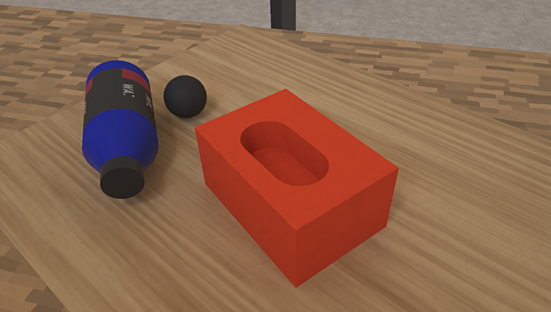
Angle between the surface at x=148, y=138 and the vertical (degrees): 19
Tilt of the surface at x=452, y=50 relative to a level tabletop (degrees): 0
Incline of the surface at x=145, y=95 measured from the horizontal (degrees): 64
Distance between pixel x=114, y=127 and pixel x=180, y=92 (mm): 83
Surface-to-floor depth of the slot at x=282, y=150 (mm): 25
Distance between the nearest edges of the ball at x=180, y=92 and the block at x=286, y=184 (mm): 74
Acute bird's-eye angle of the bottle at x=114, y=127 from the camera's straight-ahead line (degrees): 15
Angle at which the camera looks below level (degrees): 41
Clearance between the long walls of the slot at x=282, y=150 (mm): 37
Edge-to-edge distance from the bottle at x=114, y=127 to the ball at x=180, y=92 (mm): 10
